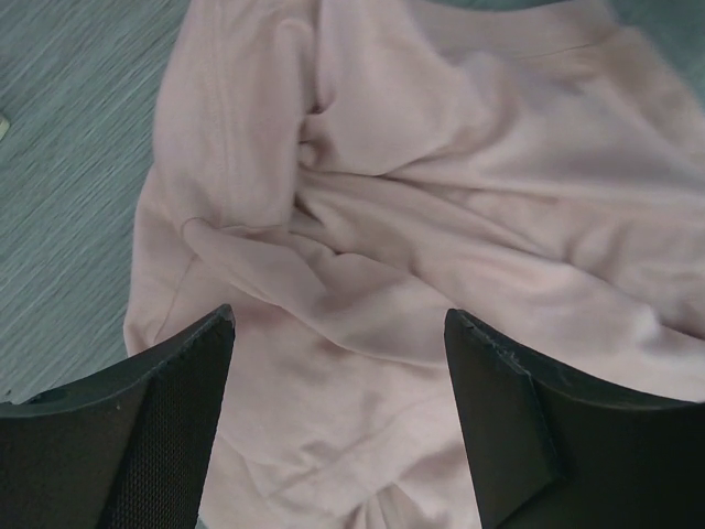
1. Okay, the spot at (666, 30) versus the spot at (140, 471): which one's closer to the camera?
The spot at (140, 471)
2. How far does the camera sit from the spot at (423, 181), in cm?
20.1 cm
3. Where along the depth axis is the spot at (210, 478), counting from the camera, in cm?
22.4 cm
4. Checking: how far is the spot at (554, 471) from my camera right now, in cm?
7.4 cm
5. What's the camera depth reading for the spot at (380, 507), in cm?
22.0 cm
